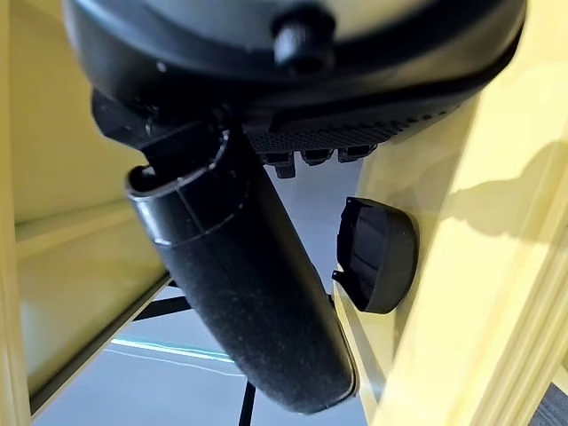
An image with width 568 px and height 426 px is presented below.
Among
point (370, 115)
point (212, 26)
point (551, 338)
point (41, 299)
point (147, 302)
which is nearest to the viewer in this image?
point (212, 26)

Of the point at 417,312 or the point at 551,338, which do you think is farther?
the point at 417,312

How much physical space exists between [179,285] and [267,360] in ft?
0.106

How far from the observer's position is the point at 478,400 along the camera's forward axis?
0.197m

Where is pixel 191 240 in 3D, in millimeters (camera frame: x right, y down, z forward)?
(-20, 5, 59)

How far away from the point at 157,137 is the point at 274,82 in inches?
1.10

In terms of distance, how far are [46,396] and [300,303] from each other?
351 mm

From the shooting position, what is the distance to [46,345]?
10.67 inches

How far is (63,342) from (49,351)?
0.067ft

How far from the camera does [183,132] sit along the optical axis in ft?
0.189

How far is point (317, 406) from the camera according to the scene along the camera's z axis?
3.34 inches

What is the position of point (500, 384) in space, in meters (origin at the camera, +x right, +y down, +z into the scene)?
(0.160, 0.124, 0.193)

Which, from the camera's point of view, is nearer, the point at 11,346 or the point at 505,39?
the point at 505,39

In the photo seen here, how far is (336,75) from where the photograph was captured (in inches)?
2.04

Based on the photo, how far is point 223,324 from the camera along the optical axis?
6.9 cm

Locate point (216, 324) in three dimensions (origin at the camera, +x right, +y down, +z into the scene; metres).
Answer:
(-0.017, 0.028, 0.070)

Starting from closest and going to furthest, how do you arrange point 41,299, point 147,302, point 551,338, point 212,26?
point 212,26
point 551,338
point 41,299
point 147,302

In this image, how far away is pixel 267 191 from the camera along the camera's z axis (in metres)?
0.064

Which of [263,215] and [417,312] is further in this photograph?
[417,312]

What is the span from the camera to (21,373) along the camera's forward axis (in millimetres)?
222

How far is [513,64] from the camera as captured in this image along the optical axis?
21.4 centimetres

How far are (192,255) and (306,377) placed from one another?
5.1cm

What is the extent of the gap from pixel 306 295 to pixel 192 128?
0.050 m
